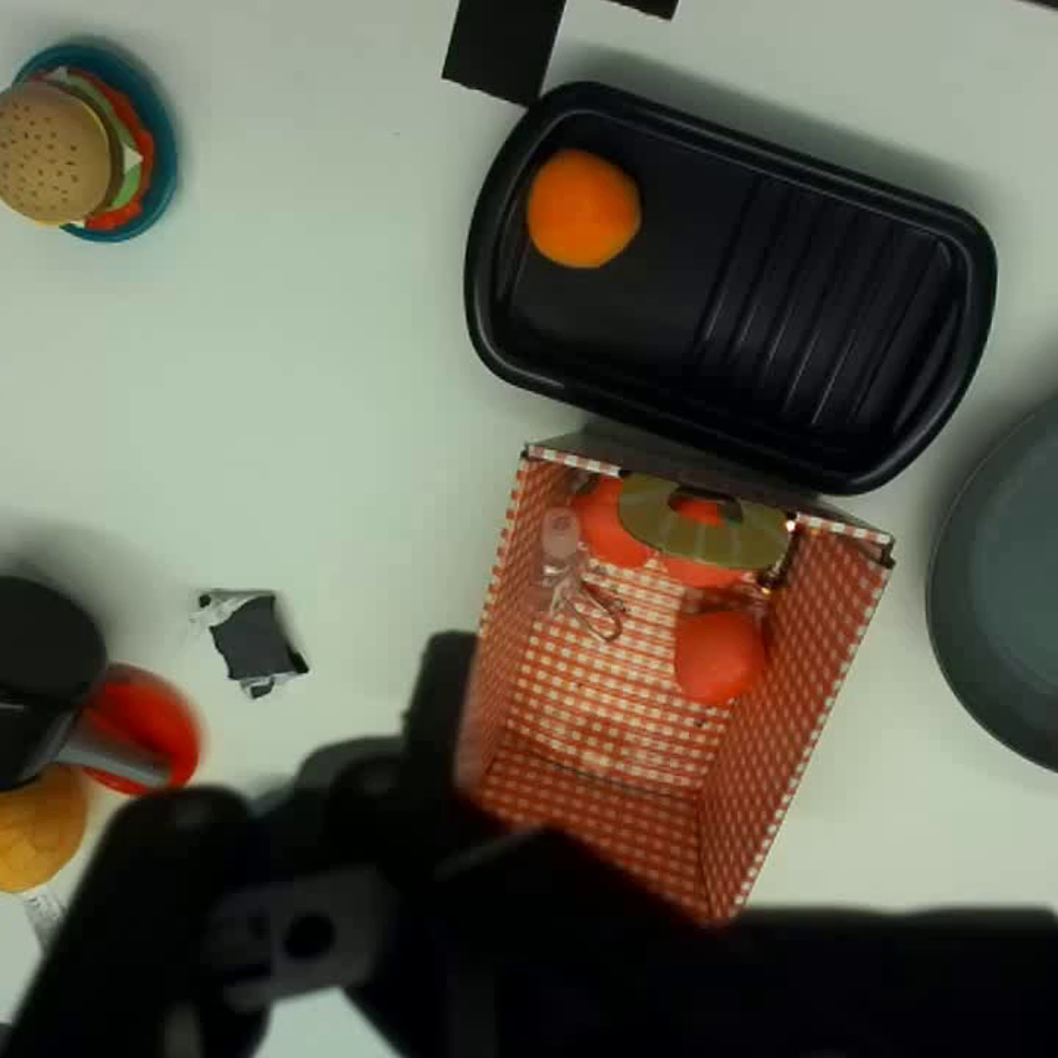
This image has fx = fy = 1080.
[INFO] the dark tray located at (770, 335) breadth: 15.2 cm
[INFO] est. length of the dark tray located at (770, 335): 25.8 cm
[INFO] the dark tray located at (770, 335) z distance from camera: 55.7 cm
